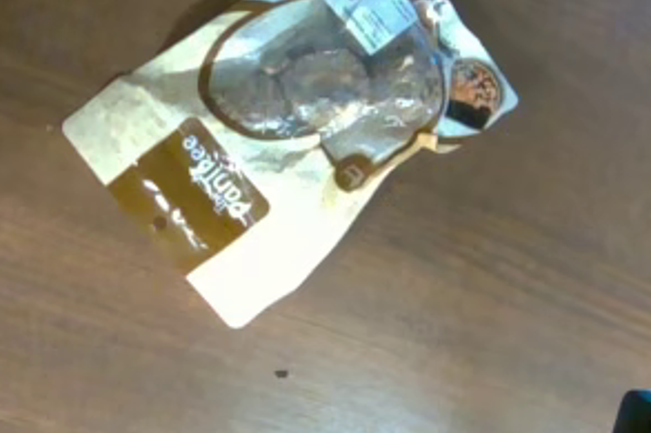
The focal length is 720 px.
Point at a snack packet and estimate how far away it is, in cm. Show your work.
Location: (243, 143)
Edges: (146, 227), (450, 6)
Size in pixels = √((450 - 146)² + (227 - 6)²) = 376 px
Physical size ≈ 22.2 cm
Distance = focal length × physical size / size in pixels = 720 × 22.2 / 376 = 42.5 cm
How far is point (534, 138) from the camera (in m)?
0.47
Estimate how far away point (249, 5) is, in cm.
42.3
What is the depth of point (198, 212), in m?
0.41
